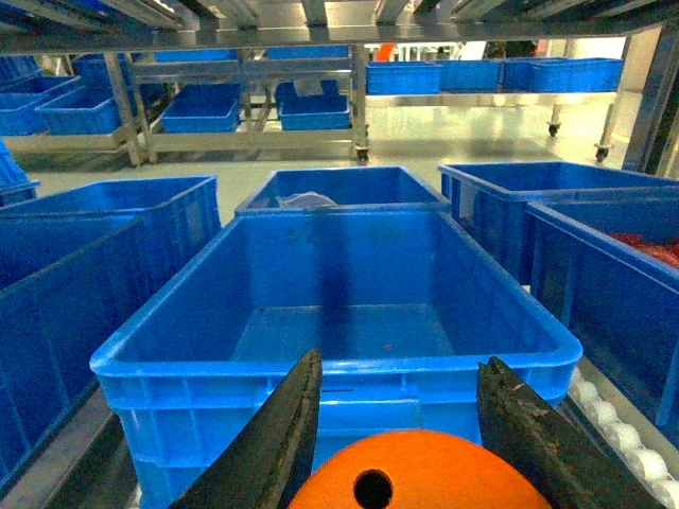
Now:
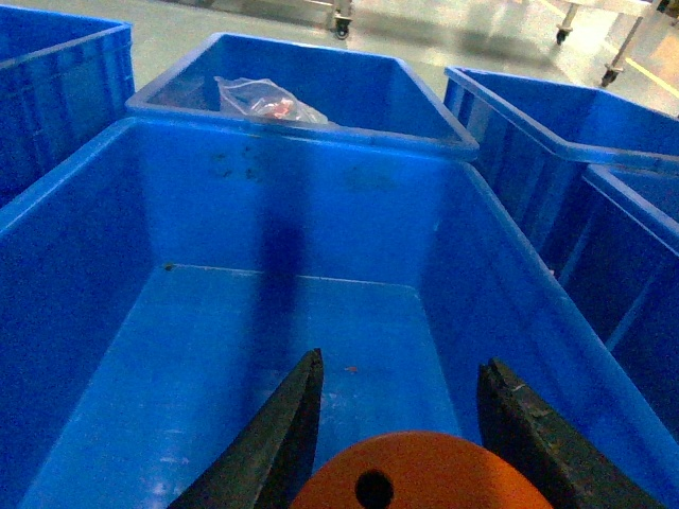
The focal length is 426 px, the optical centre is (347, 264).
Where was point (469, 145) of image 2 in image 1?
[445, 203]
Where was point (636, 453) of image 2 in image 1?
[507, 298]
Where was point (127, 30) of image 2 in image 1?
[215, 179]
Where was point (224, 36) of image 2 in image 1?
[278, 172]
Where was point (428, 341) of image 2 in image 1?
[439, 330]
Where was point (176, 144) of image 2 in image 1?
[265, 228]
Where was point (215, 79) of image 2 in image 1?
[276, 198]
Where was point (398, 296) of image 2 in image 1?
[417, 309]
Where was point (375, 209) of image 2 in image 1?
[390, 251]
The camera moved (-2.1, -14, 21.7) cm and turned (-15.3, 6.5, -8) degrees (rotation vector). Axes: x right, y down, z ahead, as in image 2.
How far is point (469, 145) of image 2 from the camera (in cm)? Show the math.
Same point in image 1: (445, 203)
Lens distortion: small
Corrected for the turn = (445, 203) rotated by (15.3, -6.5, 8) degrees = (416, 94)
Parallax in x = 416 - 469 = -53 px
Pixels from centre = 416 - 347 = 69 px
Depth = (focal length * move right - pixels from centre * move ahead) / parallax = (426 * (-2.1) - 69 * 21.7) / (-53) = (-894.6 - 1497.3) / (-53) = -2391.9 / (-53) = 45.1 cm
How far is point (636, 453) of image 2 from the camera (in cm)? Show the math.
Same point in image 1: (507, 298)
Lens distortion: small
Corrected for the turn = (507, 298) rotated by (15.3, -6.5, 8) degrees = (457, 203)
Parallax in y = 203 - 453 = -250 px
Pixels from centre = 203 - 264 = -61 px
Depth = (focal length * move down - pixels from centre * move ahead) / parallax = (426 * (-14) - (-61) * 21.7) / (-250) = (-5964 - (-1323.7)) / (-250) = -4640.3 / (-250) = 18.6 cm
